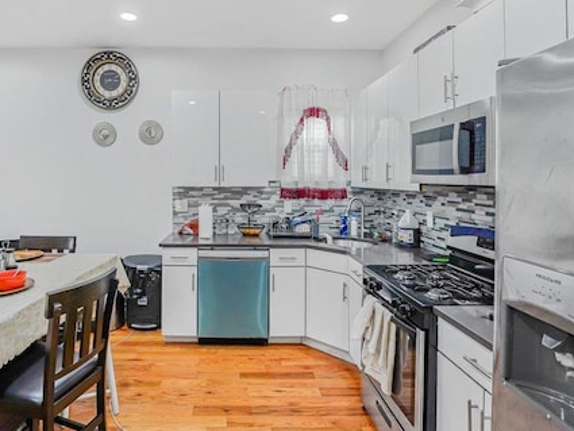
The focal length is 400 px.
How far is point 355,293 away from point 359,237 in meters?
0.91

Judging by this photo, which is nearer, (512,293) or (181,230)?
(512,293)

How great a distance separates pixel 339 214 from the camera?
418cm

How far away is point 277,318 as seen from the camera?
350 cm

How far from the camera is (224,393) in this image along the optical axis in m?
2.74

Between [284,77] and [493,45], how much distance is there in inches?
93.6

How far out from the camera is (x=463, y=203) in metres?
2.83

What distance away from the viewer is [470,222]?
109 inches

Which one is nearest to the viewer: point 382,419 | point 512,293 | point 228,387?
point 512,293

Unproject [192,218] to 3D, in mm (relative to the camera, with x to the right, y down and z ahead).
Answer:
(-974, 24, 3996)

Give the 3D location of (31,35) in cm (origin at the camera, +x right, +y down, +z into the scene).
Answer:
(-233, -164, 328)

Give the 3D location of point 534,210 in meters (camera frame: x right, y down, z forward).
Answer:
(0.54, -0.02, 0.99)

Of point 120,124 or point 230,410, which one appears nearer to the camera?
point 230,410

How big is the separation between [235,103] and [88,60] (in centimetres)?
160

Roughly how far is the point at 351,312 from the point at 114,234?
2.43 m

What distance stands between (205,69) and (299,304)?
7.99 feet

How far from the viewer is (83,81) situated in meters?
3.71

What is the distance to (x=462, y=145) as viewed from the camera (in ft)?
6.66

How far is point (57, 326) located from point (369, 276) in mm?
1699

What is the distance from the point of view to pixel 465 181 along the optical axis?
2.06m

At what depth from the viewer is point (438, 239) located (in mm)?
3153

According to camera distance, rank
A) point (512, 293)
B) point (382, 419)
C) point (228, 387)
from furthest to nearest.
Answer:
point (228, 387) > point (382, 419) > point (512, 293)

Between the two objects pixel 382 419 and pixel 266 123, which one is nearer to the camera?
pixel 382 419
